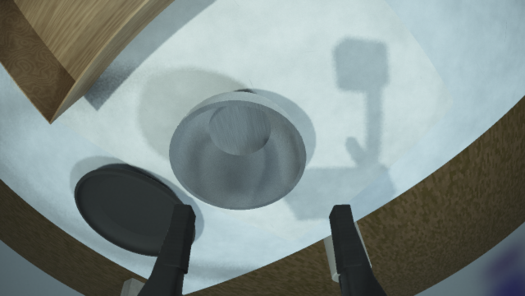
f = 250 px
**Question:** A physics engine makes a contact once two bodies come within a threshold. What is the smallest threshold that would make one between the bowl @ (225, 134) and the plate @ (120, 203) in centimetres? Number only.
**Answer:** 6.5

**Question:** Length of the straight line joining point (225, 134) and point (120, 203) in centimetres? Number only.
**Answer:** 21.8

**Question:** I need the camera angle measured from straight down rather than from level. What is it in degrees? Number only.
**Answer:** 35

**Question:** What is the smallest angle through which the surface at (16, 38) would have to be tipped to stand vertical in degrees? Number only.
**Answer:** 0

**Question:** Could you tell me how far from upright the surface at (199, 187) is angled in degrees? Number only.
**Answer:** 5

